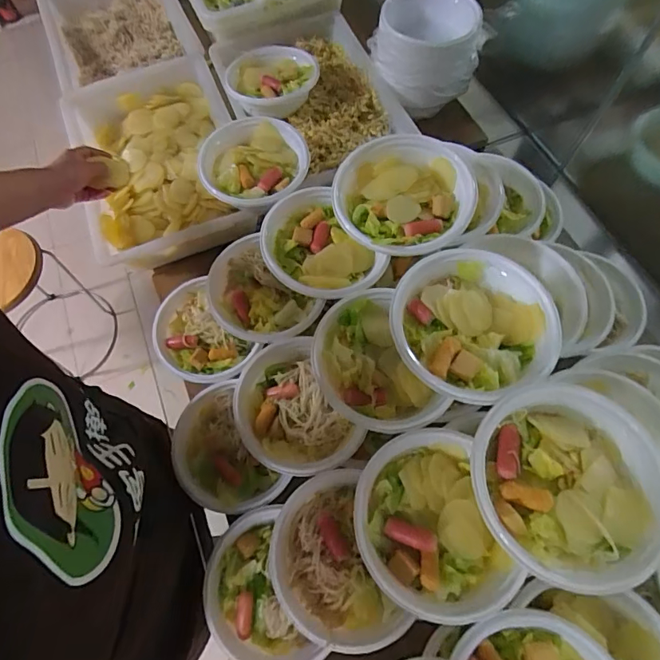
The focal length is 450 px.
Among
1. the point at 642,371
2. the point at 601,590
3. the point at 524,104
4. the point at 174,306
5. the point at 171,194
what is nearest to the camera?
the point at 601,590

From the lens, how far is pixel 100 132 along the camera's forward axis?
0.920m

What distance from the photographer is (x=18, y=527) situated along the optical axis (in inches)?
8.38

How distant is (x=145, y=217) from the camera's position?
31.40 inches

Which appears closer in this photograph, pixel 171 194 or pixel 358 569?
pixel 358 569

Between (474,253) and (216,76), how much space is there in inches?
30.03

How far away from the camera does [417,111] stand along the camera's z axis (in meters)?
1.008

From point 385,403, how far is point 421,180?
0.989ft

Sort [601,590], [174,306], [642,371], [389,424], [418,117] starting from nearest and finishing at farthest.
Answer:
[601,590]
[389,424]
[642,371]
[174,306]
[418,117]

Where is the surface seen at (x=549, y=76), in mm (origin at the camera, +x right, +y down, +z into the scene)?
(527, -613, 1090)

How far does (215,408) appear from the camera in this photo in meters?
0.656

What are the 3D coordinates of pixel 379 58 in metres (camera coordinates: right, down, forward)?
(0.112, -0.621, 1.009)

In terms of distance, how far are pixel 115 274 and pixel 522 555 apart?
5.452 ft

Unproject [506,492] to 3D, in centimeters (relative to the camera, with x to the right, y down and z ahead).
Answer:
(15.7, 14.5, 43.0)

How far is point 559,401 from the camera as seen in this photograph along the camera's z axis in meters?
0.458

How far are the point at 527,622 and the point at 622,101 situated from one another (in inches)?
45.40

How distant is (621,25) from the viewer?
3.299 feet

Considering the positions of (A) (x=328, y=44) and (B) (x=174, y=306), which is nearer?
(B) (x=174, y=306)

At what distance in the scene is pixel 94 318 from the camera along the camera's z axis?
5.699ft

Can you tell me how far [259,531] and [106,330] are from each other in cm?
142.3

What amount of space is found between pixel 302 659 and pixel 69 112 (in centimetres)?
100.2

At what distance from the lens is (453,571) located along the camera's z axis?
47.1 centimetres

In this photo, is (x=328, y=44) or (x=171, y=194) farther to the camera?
(x=328, y=44)
